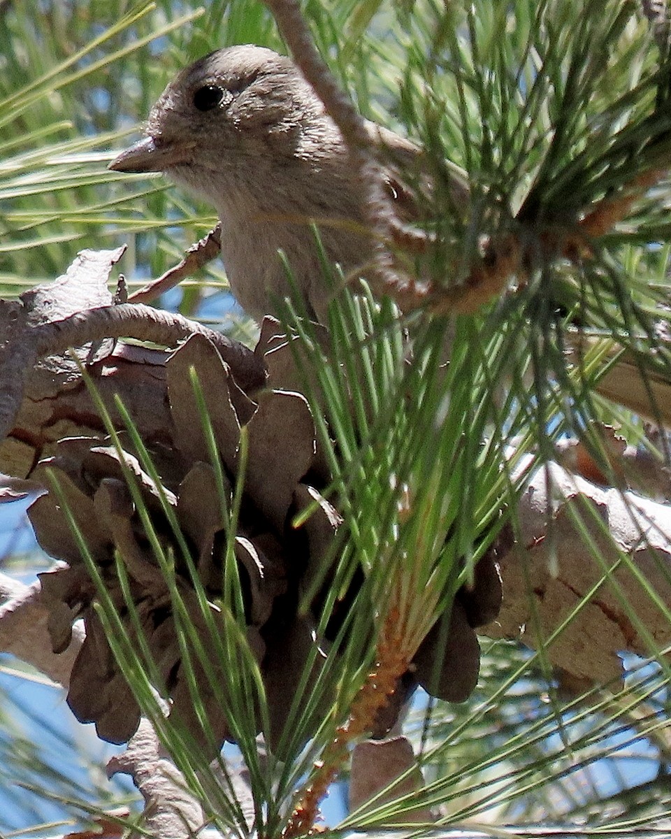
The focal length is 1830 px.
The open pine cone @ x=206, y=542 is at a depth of 0.270 meters.
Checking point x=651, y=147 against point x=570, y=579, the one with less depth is point x=651, y=147.
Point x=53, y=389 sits 0.318 meters from the camera.
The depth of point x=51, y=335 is 0.280 meters.
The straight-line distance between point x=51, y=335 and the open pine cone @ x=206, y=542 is 0.041 meters.
